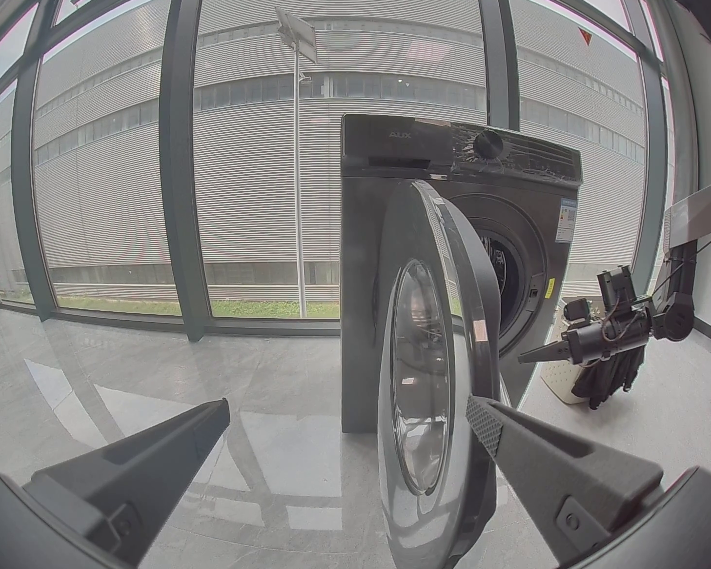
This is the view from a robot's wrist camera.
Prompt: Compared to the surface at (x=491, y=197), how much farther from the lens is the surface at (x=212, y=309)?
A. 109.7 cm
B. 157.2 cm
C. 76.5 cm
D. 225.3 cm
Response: C

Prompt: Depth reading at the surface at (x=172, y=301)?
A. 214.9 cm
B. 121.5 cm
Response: B

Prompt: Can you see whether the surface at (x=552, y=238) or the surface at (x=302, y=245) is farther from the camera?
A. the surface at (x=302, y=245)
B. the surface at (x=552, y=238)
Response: A

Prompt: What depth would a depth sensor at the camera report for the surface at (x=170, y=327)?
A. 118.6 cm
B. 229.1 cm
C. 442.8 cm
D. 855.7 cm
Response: A

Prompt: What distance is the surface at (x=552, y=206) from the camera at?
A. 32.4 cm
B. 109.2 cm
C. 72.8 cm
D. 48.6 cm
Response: D

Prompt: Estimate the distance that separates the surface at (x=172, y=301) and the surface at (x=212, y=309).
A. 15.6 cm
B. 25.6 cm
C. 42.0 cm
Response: B

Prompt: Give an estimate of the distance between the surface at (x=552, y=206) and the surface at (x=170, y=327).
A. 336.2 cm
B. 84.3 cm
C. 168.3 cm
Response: C

